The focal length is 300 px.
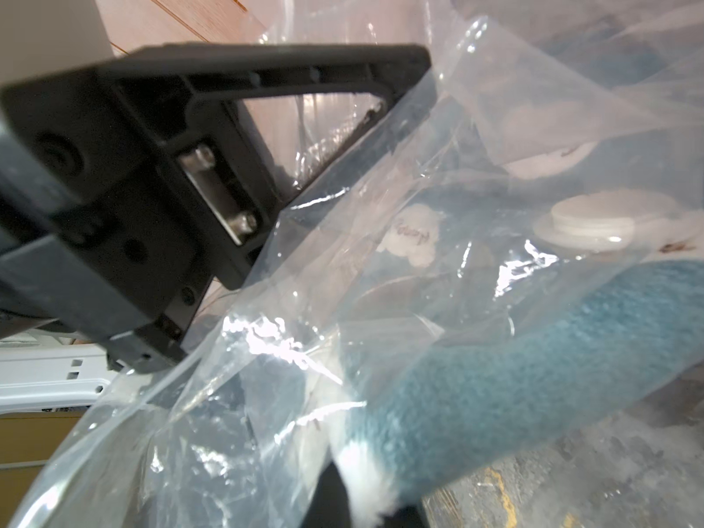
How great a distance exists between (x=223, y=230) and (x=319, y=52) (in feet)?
0.17

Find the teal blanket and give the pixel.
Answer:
[482,366]

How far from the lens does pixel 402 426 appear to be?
7.5 cm

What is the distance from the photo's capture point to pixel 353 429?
0.252 ft

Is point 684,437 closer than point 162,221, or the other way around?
point 162,221

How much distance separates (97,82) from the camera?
0.07 m

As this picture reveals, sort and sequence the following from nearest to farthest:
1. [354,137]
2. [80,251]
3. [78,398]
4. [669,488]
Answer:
1. [80,251]
2. [354,137]
3. [669,488]
4. [78,398]

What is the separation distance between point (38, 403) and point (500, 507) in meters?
0.37

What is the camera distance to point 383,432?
0.244 feet

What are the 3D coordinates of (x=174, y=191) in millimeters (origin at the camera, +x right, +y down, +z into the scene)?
(-48, -19, 83)

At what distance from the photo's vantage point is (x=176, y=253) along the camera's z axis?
0.09m

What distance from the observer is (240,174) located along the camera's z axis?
8.9cm

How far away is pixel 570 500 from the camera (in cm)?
16.5

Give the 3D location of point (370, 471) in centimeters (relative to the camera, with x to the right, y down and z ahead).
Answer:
(0.4, 4.4, 6.7)

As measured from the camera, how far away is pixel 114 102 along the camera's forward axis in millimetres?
73

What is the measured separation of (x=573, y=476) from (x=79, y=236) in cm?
24.4

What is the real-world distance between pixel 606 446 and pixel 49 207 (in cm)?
24.9

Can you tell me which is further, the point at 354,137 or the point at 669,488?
the point at 669,488
